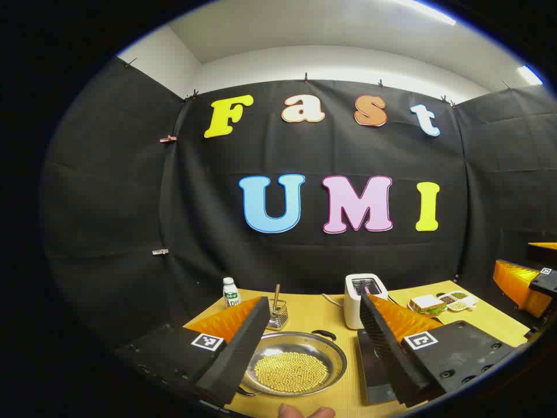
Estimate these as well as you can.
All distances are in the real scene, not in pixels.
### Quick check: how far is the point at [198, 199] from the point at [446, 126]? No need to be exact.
Somewhere around 165 cm.

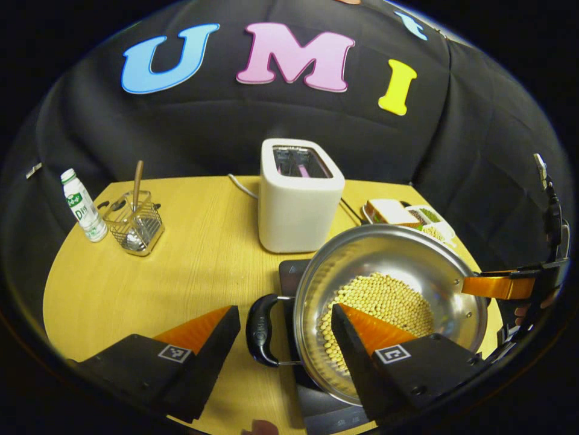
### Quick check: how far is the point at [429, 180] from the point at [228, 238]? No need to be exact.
Somewhere around 94 cm.

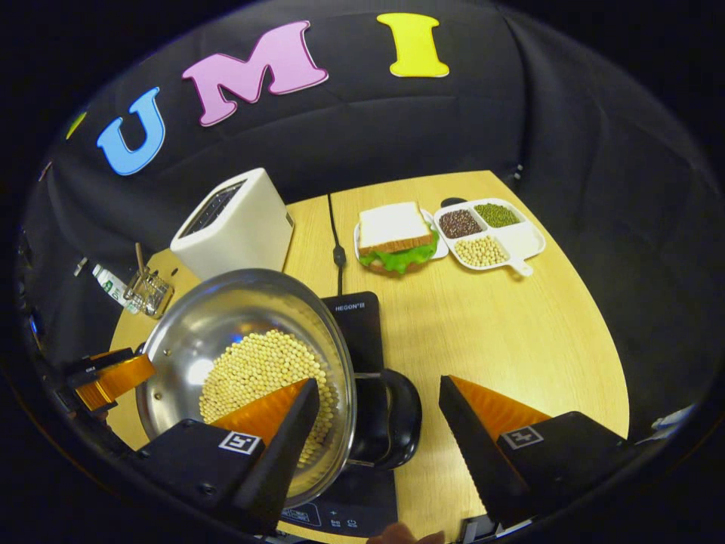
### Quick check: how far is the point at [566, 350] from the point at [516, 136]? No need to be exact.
Somewhere around 73 cm.

